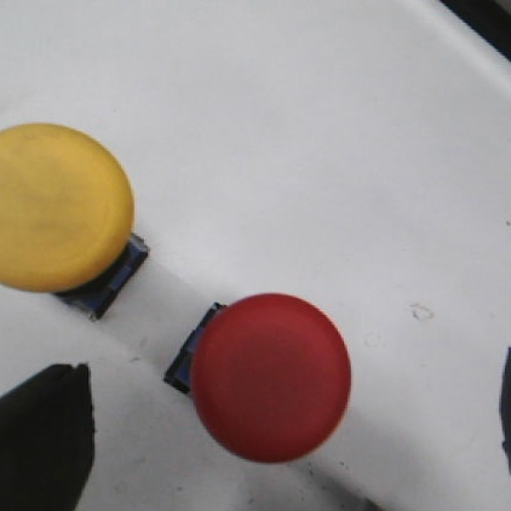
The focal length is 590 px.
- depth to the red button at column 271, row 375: 13.8 cm
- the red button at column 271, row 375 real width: 3.8 cm
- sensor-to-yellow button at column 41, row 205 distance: 13.1 cm
